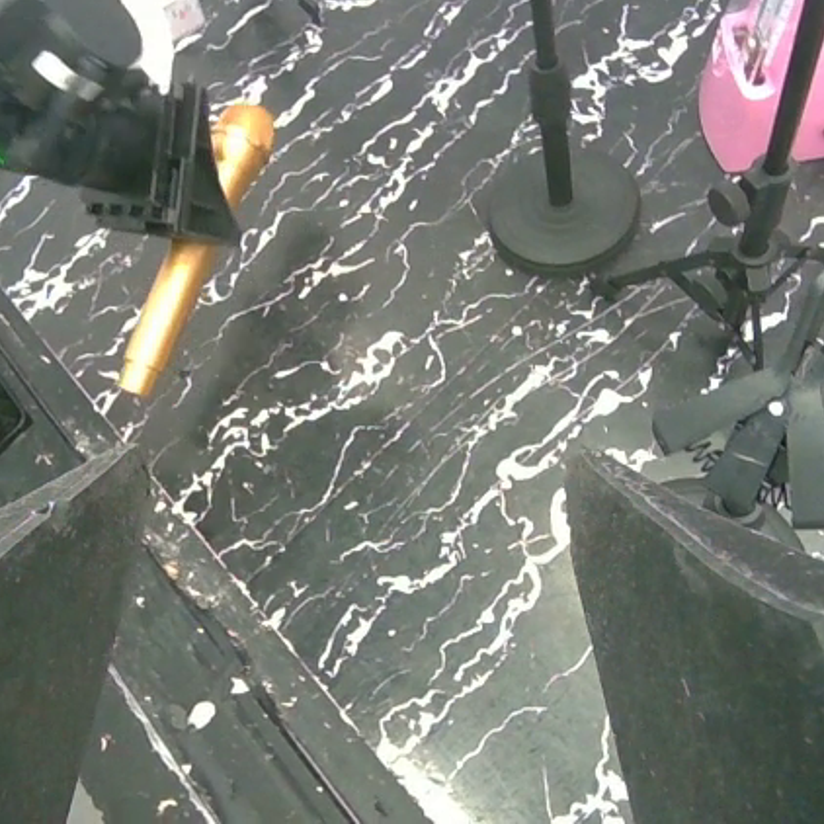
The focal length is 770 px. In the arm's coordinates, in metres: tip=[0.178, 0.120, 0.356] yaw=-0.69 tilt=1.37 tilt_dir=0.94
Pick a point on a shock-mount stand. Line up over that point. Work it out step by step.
Shock-mount stand: at (565, 233)
Where the gripper would land: (525, 670)
Offset right in the image ≈ 0.059 m
Offset up in the image ≈ 0.283 m
Image right, in the arm's axes = (cos(yaw), sin(yaw)) = (cos(-0.69), sin(-0.69)) = (0.771, -0.637)
Image up, in the arm's axes = (-sin(yaw), cos(yaw)) = (0.637, 0.771)
Move = offset right × image right + offset up × image up = 0.059 × (0.771, -0.637) + 0.283 × (0.637, 0.771) = (0.226, 0.181) m
Goal = tip + move = (0.178, 0.120) + (0.226, 0.181) = (0.404, 0.301) m
Distance to move = √(0.226² + 0.181²) = 0.290 m
Lined up before the move (within 0.02 m)? 0.290 ≥ 0.02, so no
